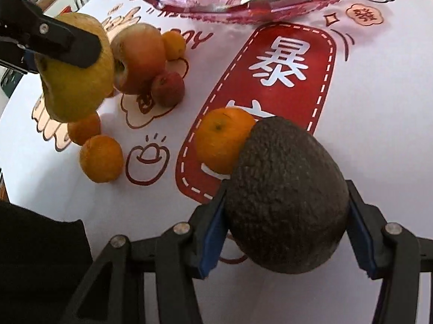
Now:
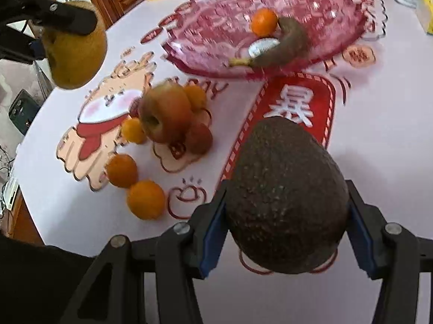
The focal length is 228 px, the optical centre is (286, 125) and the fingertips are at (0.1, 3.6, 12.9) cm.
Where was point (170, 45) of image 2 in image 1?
out of view
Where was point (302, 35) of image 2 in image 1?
out of view
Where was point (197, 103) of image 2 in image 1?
[174, 51]
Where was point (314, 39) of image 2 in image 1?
out of view
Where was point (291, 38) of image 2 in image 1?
out of view
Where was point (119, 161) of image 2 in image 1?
[84, 117]
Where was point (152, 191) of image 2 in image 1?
[108, 149]
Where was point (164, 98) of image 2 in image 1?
[133, 40]
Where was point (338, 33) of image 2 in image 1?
out of view
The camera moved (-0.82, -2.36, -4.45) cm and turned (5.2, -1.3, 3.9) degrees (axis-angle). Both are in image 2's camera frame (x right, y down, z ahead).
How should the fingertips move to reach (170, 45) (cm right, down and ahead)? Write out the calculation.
Same point in image 1: out of view, so can't triangulate
Depth by eye ~ 25.0 cm
Right of the camera ~ -14.8 cm
Down from the camera ~ -10.2 cm
Offset = (right, down, depth) - fingertips = (-14.8, -10.2, 25.0) - (0.1, 3.6, 12.9) = (-14.9, -13.8, 12.1) cm
Would closing now pinch that exact spot? no
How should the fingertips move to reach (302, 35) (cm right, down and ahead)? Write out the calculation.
Same point in image 1: out of view, so can't triangulate
Depth by eye ~ 30.1 cm
Right of the camera ~ 2.2 cm
Down from the camera ~ -12.5 cm
Offset = (right, down, depth) - fingertips = (2.2, -12.5, 30.1) - (0.1, 3.6, 12.9) = (2.1, -16.1, 17.2) cm
Would closing now pinch that exact spot? no
